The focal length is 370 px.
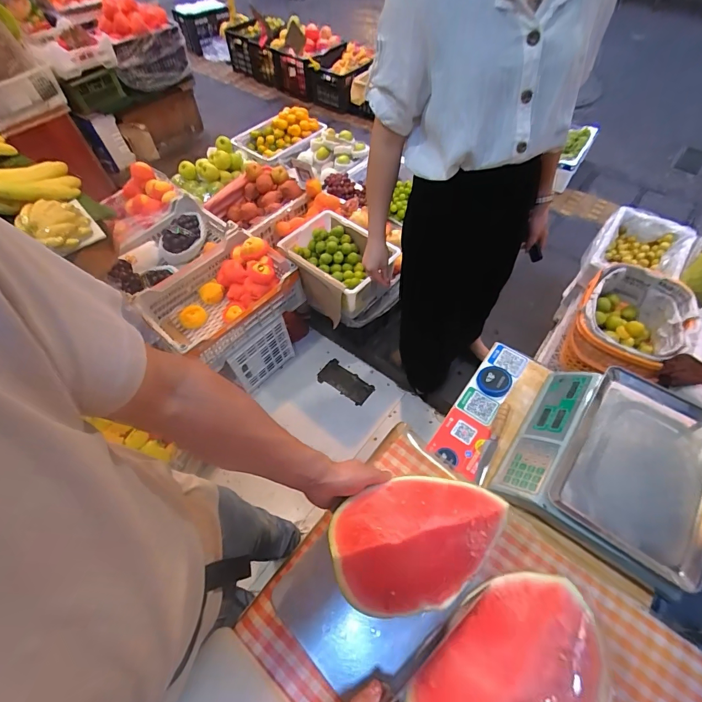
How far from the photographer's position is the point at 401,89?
0.670 m

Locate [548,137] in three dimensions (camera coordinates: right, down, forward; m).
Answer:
(0.366, -0.395, 0.681)

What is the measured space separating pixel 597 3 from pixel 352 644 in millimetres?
1049

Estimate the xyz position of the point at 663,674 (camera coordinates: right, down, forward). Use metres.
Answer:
(0.403, 0.418, 0.474)

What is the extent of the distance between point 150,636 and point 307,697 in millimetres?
268

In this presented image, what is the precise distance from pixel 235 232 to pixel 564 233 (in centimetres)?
171.6

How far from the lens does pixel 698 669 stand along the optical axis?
18.82 inches

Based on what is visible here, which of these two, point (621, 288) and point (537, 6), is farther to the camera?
point (621, 288)

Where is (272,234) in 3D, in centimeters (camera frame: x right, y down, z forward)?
(-37.8, -56.2, 178.0)

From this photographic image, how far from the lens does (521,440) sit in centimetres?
78.2

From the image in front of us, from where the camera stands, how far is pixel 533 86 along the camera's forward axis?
60.8 centimetres

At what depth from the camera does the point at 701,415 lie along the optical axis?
70.4cm

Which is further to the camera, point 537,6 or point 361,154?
point 361,154

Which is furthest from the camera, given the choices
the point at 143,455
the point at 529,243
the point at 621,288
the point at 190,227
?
the point at 190,227

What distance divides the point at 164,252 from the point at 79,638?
60.62 inches

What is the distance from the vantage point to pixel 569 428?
726 millimetres

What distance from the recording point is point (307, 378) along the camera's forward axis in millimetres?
1713

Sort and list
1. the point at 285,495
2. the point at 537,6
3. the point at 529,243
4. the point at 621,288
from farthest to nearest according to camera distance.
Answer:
the point at 285,495 > the point at 621,288 > the point at 529,243 > the point at 537,6

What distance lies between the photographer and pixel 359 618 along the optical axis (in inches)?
20.19

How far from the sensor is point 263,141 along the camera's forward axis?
2.247 metres

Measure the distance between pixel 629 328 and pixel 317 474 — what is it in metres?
1.181

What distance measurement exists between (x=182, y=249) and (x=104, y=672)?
1569 millimetres

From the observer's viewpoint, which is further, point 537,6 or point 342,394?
point 342,394
